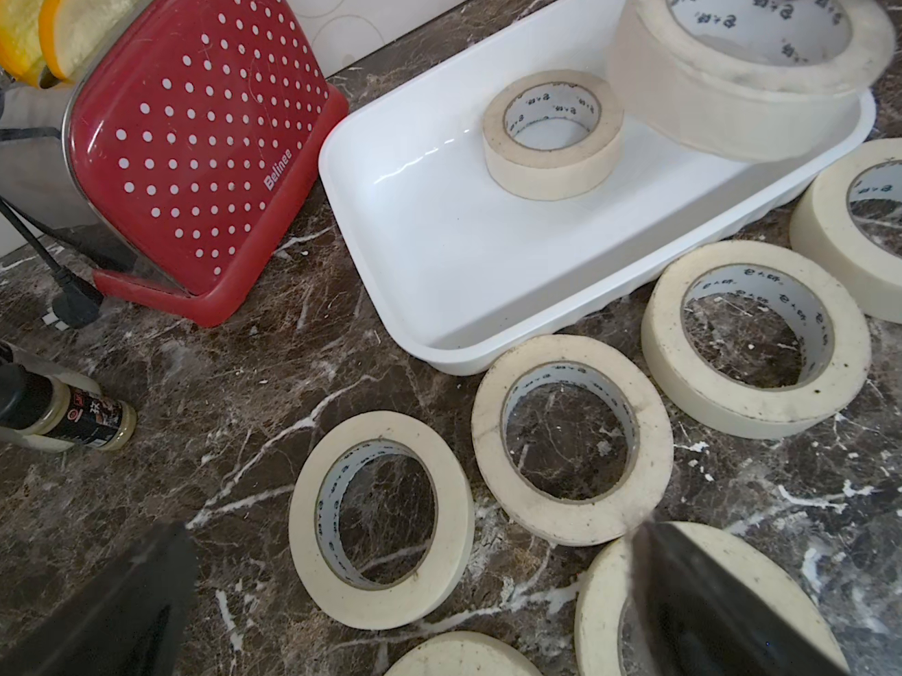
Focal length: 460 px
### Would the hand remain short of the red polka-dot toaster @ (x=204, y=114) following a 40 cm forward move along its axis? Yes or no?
no

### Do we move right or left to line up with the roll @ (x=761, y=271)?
right

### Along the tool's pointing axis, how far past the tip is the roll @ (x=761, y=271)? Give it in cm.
approximately 21.0 cm

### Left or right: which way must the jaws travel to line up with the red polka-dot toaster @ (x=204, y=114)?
left

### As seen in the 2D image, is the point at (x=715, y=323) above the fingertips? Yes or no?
yes

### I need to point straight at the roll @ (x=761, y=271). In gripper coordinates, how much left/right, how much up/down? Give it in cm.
22.9 cm to the right, 4.2 cm down

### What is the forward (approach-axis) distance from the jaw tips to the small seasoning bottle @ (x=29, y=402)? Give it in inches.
approximately 7.4 in

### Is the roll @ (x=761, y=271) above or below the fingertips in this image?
above

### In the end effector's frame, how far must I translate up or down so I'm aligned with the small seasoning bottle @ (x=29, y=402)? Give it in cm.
12.4 cm down

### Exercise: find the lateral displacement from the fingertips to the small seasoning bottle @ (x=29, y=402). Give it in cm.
26.3 cm to the left

